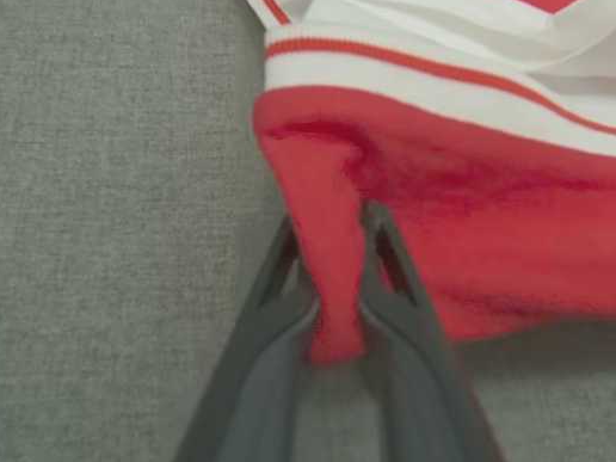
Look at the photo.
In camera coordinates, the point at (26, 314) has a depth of 0.13 m.
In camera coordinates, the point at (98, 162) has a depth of 0.15 m.
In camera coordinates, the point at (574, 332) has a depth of 0.14 m.
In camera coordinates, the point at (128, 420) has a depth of 0.12 m.
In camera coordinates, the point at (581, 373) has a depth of 0.14 m.
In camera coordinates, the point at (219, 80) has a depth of 0.17 m.
